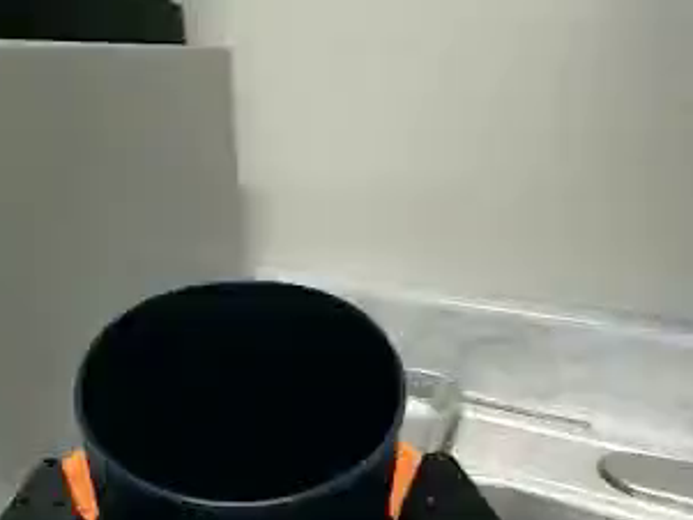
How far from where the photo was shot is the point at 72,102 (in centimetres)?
34.1

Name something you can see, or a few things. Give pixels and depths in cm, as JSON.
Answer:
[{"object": "microwave", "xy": [47, 199], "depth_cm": 32.5}]

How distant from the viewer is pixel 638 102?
0.494 meters

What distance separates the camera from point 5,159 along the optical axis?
0.295 m

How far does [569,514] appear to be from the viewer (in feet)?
1.410

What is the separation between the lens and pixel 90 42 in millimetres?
388

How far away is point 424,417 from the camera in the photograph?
516mm

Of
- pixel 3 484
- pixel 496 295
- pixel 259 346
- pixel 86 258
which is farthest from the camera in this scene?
pixel 496 295

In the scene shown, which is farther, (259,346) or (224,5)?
(224,5)

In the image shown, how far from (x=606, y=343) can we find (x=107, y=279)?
427mm

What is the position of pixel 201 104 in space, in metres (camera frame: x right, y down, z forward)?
(-0.127, -0.133, 0.481)

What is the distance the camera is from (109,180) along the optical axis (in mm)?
378

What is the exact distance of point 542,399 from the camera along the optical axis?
0.545 meters

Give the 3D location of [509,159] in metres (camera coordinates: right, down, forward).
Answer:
(0.137, -0.083, 0.532)

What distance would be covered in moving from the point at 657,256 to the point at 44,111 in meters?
0.486

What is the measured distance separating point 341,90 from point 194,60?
154 mm

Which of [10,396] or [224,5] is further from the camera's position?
[224,5]

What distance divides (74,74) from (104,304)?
0.157 metres
